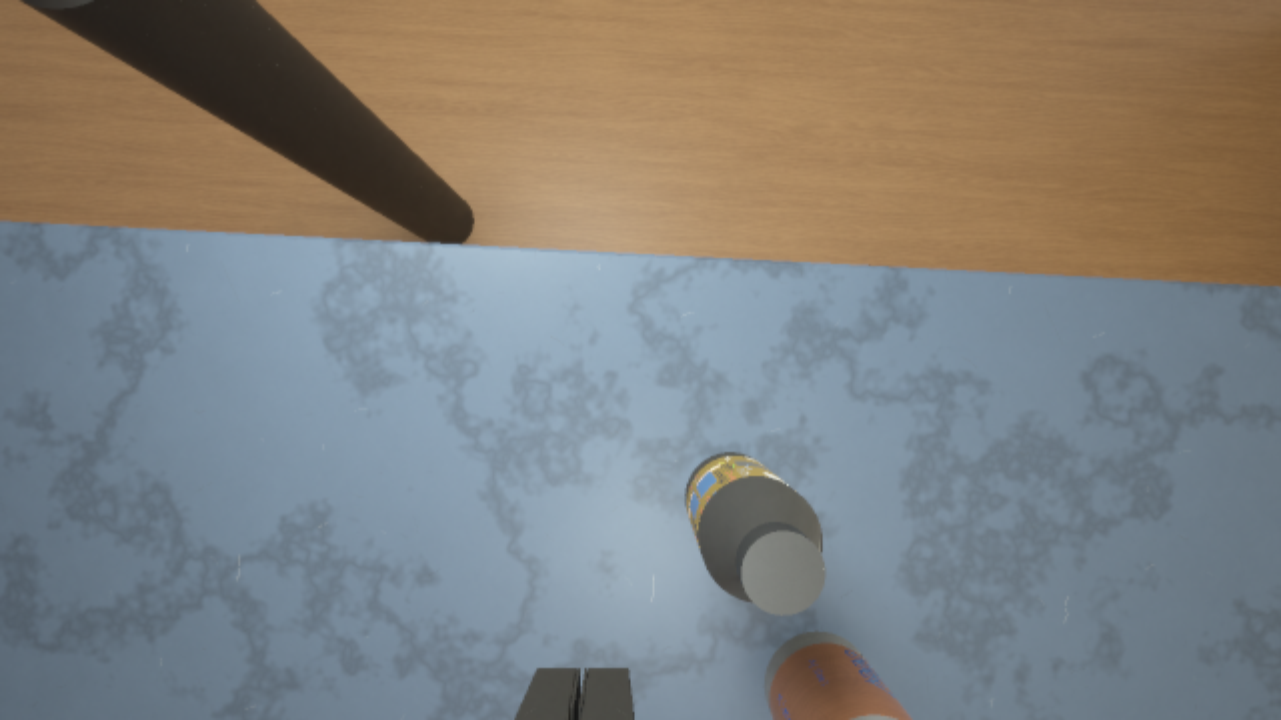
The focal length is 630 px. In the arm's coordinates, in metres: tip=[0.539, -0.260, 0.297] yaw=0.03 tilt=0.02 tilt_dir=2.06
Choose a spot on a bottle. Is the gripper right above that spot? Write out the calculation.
Bottle: at (755, 535)
Going straight down, the gripper lands at: (618, 490)
Gap right in the picture ≈ 0.054 m
Gap up in the picture ≈ 0.008 m, after correcting for the viewing angle (in raw pixels, the point is below the landing spot)
Picture right, in the arm's axes = (cos(yaw), sin(yaw)) = (cos(0.03), sin(0.03)) = (1.000, 0.030)
Picture up, in the arm's axes = (-sin(yaw), cos(yaw)) = (-0.030, 1.000)
Move = gap right × picture right + gap up × picture up = 0.054 × (1.000, 0.030) + 0.008 × (-0.030, 1.000) = (0.054, 0.010) m
Goal = tip + move = (0.539, -0.260) + (0.054, 0.010) = (0.593, -0.250) m
Distance to move = √(0.054² + 0.010²) = 0.055 m
Lined up (within 0.02 m)? 0.055 ≥ 0.02, so no
